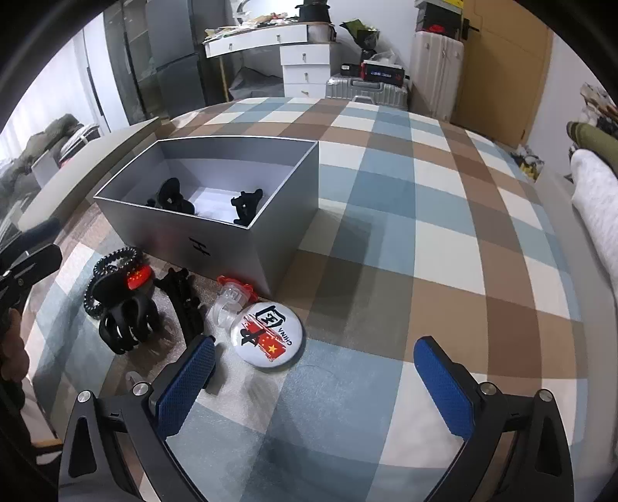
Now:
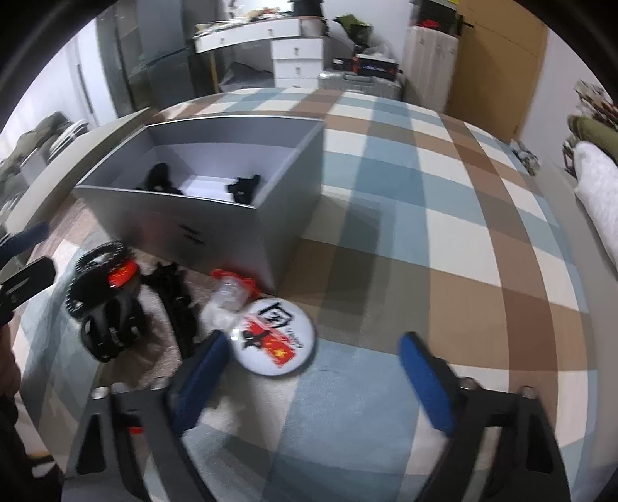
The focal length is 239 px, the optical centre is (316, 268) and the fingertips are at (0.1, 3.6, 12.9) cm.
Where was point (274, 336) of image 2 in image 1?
[268, 334]
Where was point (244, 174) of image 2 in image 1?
[248, 188]
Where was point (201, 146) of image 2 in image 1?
[208, 161]
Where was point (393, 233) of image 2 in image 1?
[381, 245]
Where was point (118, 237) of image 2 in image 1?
[133, 244]
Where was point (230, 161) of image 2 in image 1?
[235, 175]
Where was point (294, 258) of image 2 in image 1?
[290, 267]
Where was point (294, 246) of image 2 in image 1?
[290, 256]
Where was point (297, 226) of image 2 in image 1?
[293, 239]
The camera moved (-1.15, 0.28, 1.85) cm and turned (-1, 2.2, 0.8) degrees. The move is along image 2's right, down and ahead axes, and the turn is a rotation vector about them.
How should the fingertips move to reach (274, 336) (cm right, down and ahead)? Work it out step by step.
Same point in image 1: (268, 334)
Lens distortion: small
Corrected for the turn = (268, 334) rotated by (1, -2.2, -0.8) degrees = (260, 331)
Parallax in x = 260 − 274 = -14 px
Pixels from centre = 260 − 316 = -56 px
Depth = (focal length × move right − pixels from centre × move ahead) / parallax = (239 × (-1.15) − (-56) × 1.85) / (-14) = (-274.85 − (-103.6)) / (-14) = -171.25 / (-14) = 12.2 cm
Right of the camera = (x − centre x) × depth / focal length = (274 − 316) × 12.2 / 239 = -2.1 cm
Down from the camera = (y − centre y) × depth / focal length = (336 − 268) × 12.2 / 239 = 3.5 cm
Offset = (right, down, depth) − fingertips = (-2.1, 3.5, 12.2) − (0.1, 3.6, 12.9) = (-2.2, -0.1, -0.7) cm
Would closing now pinch that exact spot? maybe
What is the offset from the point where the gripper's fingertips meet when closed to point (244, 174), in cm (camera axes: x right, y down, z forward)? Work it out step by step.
Same point in image 1: (248, 188)
Lens distortion: small
Corrected for the turn = (248, 188) rotated by (1, -2.2, -0.8) degrees = (236, 183)
Parallax in y = 183 − 174 = 9 px, too small to triangulate
Depth by eye ≈ 19.1 cm
Right of the camera ≈ -6.3 cm
Down from the camera ≈ -8.2 cm
Offset = (right, down, depth) − fingertips = (-6.3, -8.2, 19.1) − (0.1, 3.6, 12.9) = (-6.4, -11.8, 6.2) cm
Would closing now pinch that exact spot? no
